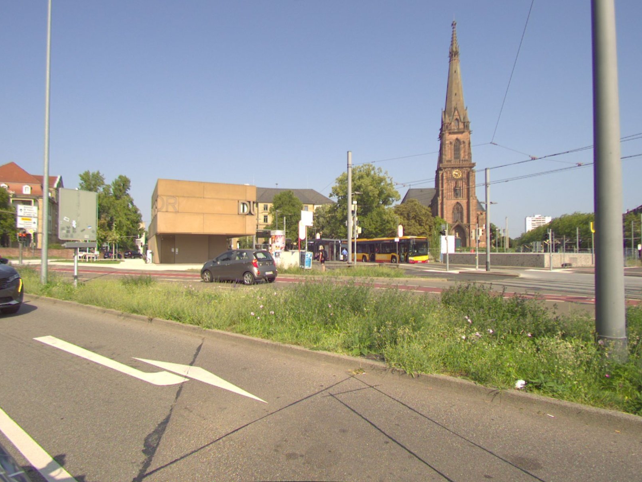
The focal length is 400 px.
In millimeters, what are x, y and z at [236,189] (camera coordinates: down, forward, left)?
(-4787, 38106, 8145)

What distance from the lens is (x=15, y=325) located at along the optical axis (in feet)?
24.0

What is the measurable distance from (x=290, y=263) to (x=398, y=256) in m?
21.7

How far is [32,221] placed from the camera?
41.3m

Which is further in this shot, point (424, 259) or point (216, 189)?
point (424, 259)

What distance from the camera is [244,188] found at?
3844 cm

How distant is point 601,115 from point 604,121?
16 centimetres

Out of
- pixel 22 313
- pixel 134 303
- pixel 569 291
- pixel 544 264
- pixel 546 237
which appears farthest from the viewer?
pixel 544 264

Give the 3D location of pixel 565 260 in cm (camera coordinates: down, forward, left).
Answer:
(184, 4003, -2360)

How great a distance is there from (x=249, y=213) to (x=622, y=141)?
1399 inches

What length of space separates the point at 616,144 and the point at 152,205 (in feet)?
141

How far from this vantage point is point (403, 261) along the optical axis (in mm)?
42587

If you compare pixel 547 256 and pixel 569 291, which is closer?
pixel 569 291

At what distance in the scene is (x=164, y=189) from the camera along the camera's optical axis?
35214 mm

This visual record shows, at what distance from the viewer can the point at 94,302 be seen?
9.02 meters

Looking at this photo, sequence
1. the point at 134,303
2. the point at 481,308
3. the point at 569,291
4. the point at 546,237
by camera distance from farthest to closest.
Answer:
1. the point at 546,237
2. the point at 569,291
3. the point at 134,303
4. the point at 481,308

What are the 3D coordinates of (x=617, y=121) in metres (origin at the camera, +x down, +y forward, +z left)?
(-1.35, 4.86, -3.45)

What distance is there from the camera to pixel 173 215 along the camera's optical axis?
35451 mm

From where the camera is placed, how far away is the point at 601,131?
16.3ft

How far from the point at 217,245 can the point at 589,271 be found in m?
33.5

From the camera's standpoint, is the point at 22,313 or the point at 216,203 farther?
the point at 216,203

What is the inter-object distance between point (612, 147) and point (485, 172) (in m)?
25.9

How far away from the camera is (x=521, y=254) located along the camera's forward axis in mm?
41472
